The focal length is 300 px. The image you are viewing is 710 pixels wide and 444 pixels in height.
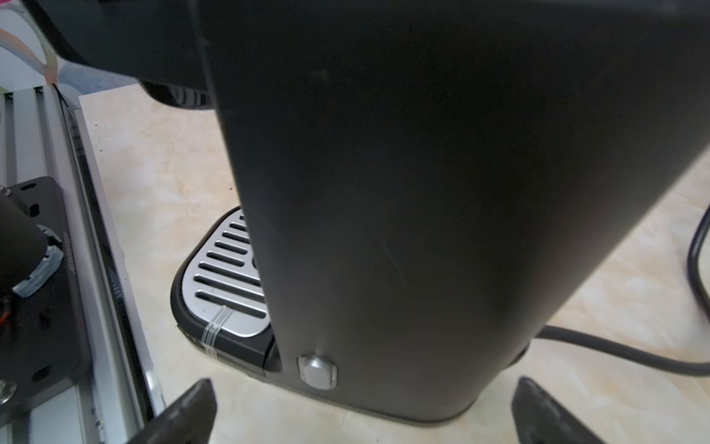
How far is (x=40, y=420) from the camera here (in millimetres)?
168

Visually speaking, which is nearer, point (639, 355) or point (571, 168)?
point (571, 168)

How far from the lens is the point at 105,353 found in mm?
193

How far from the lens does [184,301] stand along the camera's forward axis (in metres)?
0.188

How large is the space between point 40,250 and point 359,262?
25.3 cm

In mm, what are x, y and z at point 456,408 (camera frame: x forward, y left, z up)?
(150, -52, -88)

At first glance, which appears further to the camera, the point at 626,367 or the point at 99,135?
the point at 99,135

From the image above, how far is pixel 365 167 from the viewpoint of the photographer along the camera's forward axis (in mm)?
63

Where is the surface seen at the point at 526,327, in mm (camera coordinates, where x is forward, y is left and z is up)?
(93, -54, -31)

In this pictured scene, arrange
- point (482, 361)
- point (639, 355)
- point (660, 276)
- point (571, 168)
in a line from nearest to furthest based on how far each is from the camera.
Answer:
point (571, 168)
point (482, 361)
point (639, 355)
point (660, 276)

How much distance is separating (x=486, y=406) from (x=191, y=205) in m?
0.277

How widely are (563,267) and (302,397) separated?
159mm

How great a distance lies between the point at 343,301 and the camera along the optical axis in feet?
0.324

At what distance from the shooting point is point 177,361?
0.624 ft

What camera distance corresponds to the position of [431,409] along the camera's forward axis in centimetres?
14.8

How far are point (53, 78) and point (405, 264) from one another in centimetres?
57.2

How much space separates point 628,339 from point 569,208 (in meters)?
0.222

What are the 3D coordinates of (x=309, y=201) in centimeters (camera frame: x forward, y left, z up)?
(7.3, 1.1, 0.5)

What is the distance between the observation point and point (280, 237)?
0.085 m

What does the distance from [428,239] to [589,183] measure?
0.034m

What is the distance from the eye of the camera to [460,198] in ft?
0.209

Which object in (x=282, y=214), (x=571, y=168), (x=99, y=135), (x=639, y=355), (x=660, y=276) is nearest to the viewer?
(x=571, y=168)

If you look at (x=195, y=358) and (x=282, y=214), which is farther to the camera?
(x=195, y=358)
